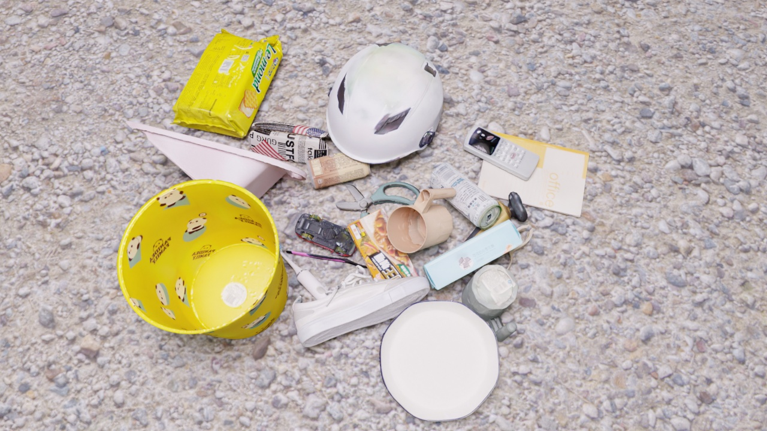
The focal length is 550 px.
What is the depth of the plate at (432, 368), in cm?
95.2
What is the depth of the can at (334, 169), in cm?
107.2
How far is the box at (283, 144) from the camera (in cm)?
110.0
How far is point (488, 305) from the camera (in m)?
0.922
